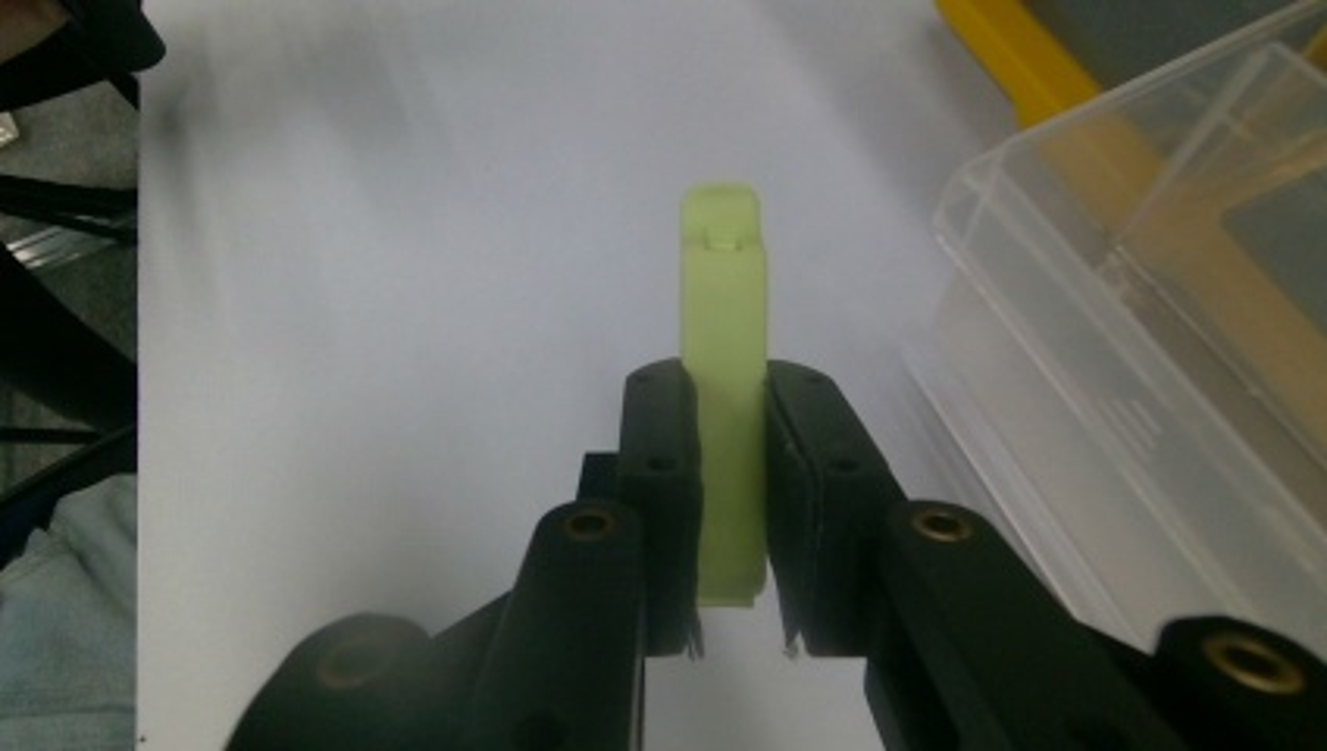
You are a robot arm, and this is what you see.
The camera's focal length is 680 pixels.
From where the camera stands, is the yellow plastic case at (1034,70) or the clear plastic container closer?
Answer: the clear plastic container
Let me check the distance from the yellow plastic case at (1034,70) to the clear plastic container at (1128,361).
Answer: 17.0 cm
